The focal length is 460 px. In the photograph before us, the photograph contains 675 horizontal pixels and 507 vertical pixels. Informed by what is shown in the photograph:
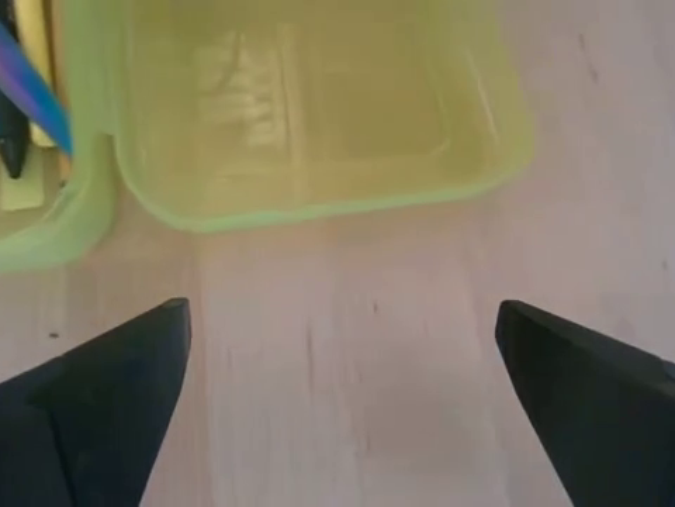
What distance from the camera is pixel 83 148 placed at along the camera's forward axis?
0.162 meters

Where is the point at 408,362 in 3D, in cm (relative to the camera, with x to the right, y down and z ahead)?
(2.3, 3.6, 15.5)

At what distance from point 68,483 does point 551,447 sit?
3.36 inches

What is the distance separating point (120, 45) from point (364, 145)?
0.105m

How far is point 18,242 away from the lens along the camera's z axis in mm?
152

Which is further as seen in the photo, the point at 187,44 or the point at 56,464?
the point at 187,44

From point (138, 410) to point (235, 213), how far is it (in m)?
0.092

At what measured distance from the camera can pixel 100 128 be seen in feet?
0.540

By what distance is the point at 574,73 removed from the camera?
189mm

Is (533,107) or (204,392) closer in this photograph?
(204,392)

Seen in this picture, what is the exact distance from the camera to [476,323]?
0.160 meters

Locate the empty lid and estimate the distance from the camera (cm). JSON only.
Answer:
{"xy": [304, 113], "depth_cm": 17.4}

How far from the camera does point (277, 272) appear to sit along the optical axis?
0.519 ft

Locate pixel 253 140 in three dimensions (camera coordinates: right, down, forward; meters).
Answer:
(-0.032, -0.042, 0.169)

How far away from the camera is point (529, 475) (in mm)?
150

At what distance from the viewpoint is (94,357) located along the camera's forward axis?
0.074 meters

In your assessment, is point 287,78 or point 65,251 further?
point 287,78

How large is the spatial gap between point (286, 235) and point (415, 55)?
91 mm
